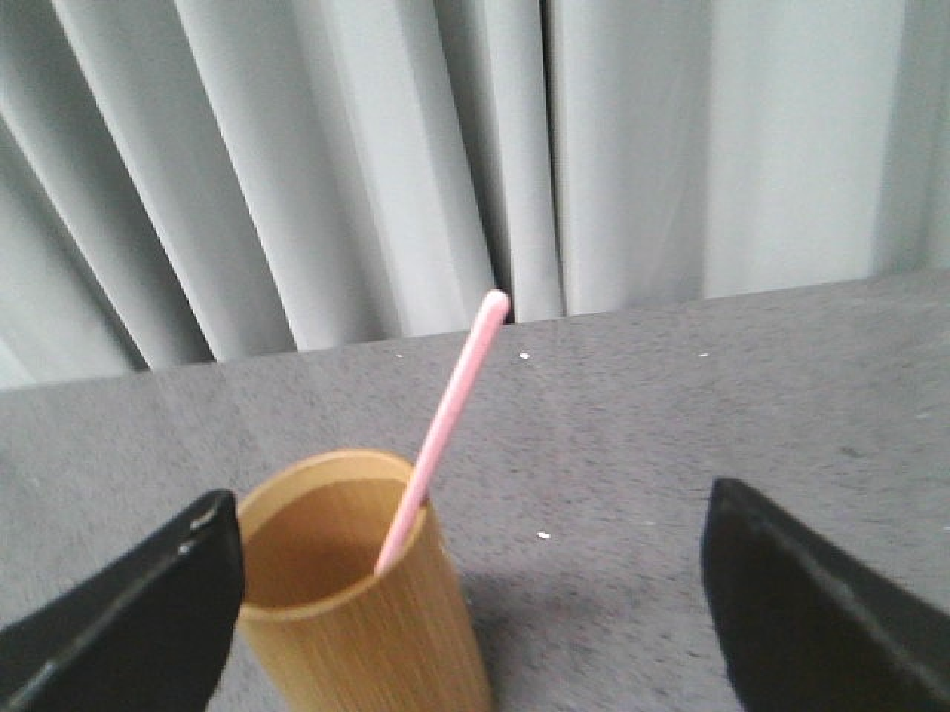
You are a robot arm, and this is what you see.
What's the along-axis gap between the gripper tips and the bamboo holder at [351, 638] (centimetres)?
Answer:
Around 9.6 centimetres.
Find the gripper displacement, left-right and up-down in the camera view, that aligns it with the bamboo holder at [351, 638]. I need it in centimetres.
Answer:
Left by 4.3 centimetres, then down by 10.9 centimetres.
